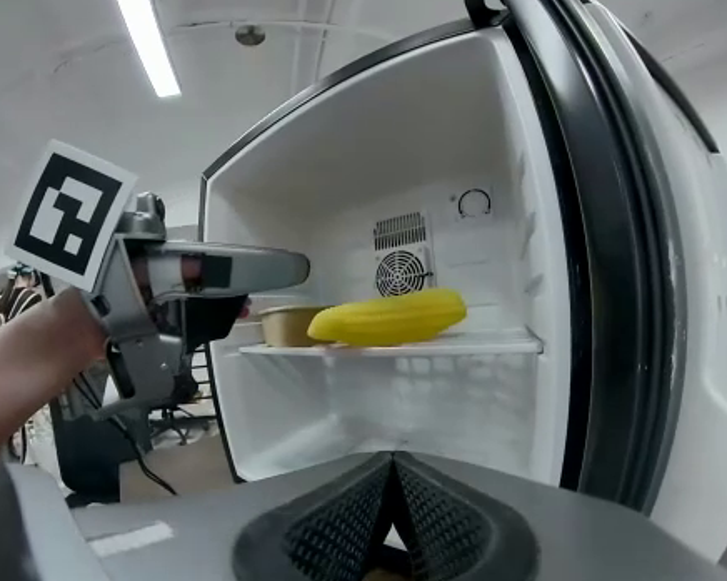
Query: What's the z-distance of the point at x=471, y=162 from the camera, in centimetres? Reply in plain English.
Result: The estimated depth of the point at x=471, y=162 from the camera is 31.8 centimetres.
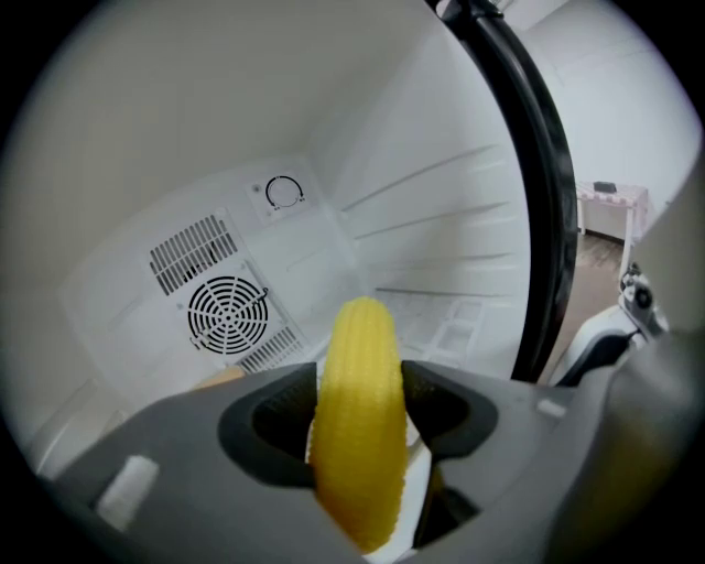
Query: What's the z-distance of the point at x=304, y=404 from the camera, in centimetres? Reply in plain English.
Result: The estimated depth of the point at x=304, y=404 from the camera is 7.2 centimetres.
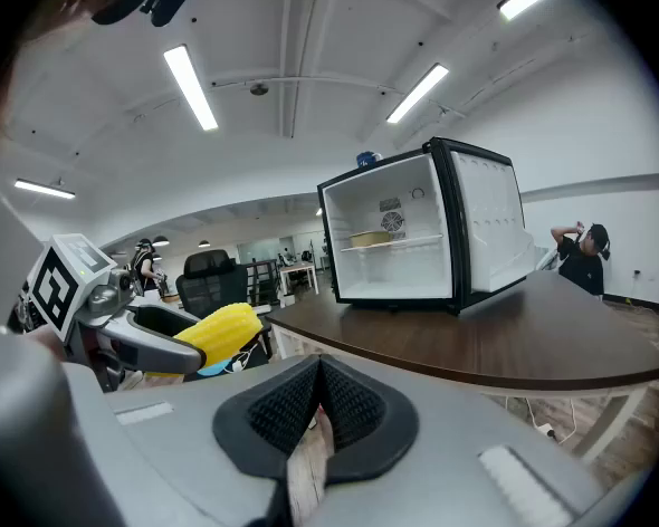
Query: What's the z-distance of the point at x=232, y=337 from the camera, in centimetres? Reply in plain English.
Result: The estimated depth of the point at x=232, y=337 from the camera is 14.2 centimetres.
